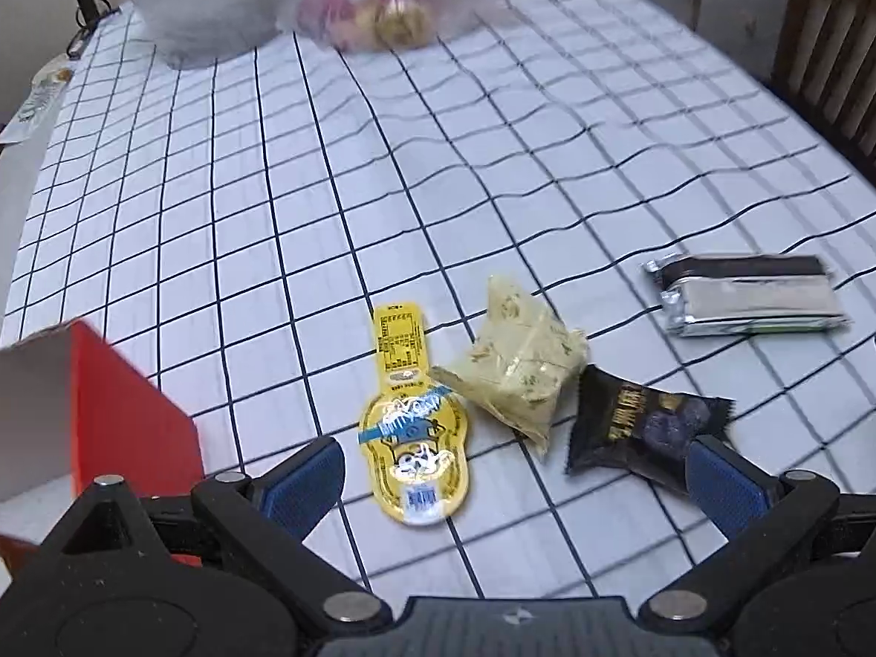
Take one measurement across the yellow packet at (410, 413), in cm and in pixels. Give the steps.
Physical span ≈ 5.3 cm
Edges: (362, 413), (469, 415)
Apparent span = √((469 − 362)² + (415 − 413)²) = 107 px
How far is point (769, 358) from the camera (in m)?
0.29
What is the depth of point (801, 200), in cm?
35.3
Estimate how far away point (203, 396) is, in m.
0.28
